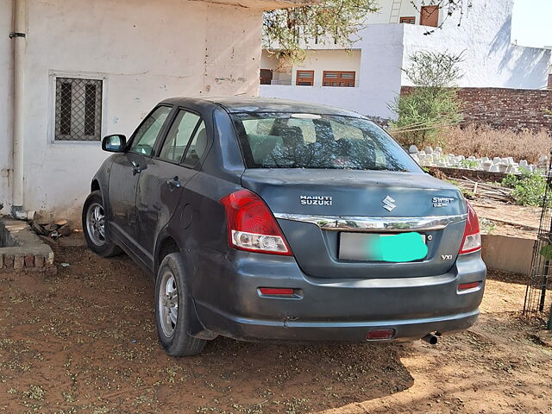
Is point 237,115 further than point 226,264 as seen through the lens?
Yes

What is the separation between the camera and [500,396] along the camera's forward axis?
4.19m

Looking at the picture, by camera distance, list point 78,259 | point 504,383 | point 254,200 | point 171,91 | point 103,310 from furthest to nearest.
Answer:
point 171,91
point 78,259
point 103,310
point 504,383
point 254,200

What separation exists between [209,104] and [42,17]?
3.86m

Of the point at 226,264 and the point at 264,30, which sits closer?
the point at 226,264

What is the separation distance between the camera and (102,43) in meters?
8.05

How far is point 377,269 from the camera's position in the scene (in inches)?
147

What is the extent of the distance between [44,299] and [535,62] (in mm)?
37176

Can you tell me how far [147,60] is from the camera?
328 inches

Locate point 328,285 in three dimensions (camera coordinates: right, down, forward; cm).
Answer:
(28, 42, 364)

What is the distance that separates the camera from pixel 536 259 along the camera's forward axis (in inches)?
244

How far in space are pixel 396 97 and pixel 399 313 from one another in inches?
1057

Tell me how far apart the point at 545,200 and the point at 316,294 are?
3.61 m

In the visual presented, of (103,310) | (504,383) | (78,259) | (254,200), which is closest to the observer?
(254,200)

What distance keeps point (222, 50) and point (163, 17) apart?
0.88 m

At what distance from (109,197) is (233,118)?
6.91 feet

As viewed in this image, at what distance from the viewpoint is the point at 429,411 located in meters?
3.89

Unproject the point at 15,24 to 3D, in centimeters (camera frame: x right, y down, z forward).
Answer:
(-286, -201, 748)

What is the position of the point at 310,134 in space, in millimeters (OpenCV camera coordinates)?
(230, -485, 4586)

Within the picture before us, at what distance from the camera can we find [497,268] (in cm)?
751

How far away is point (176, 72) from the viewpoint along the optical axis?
8.53m

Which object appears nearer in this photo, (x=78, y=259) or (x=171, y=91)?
(x=78, y=259)

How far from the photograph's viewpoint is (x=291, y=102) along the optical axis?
17.1 ft
